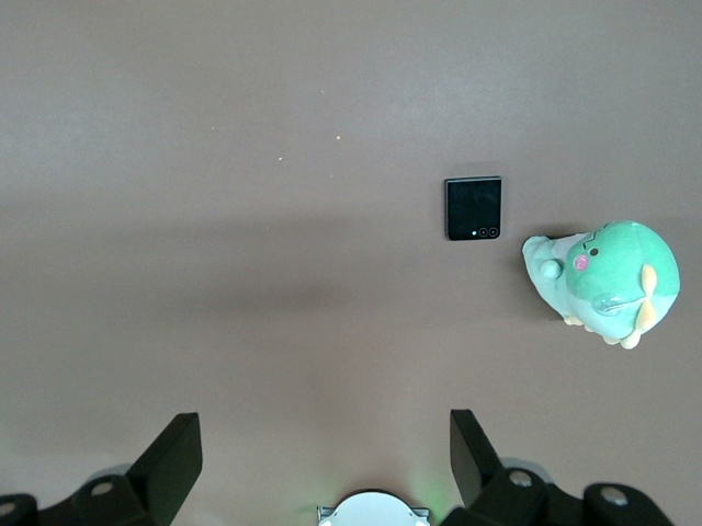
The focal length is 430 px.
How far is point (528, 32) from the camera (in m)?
0.518
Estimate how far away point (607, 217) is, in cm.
56.8
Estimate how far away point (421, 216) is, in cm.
58.3
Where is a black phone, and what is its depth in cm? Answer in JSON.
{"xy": [474, 197], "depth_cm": 56.0}
